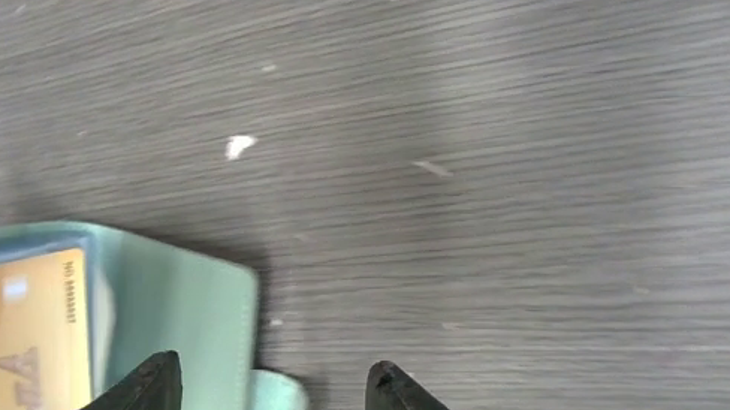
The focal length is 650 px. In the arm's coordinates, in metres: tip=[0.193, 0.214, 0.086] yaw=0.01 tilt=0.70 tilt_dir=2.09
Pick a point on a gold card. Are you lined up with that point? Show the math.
Gold card: at (12, 307)
Spot straight below the gripper: (361, 291)
Offset right in the picture ≈ -0.113 m
Offset up in the picture ≈ -0.007 m
Picture right, in the arm's axes = (cos(yaw), sin(yaw)) = (cos(0.01), sin(0.01)) = (1.000, 0.010)
Picture up, in the arm's axes = (-sin(yaw), cos(yaw)) = (-0.010, 1.000)
Move = offset right × picture right + offset up × picture up = -0.113 × (1.000, 0.010) + (-0.007) × (-0.010, 1.000) = (-0.113, -0.008) m
Target = tip + move = (0.193, 0.214) + (-0.113, -0.008) = (0.080, 0.206) m
Distance to move = √((-0.113)² + (-0.008)²) = 0.113 m
Lined up (within 0.02 m)? 0.113 ≥ 0.02, so no
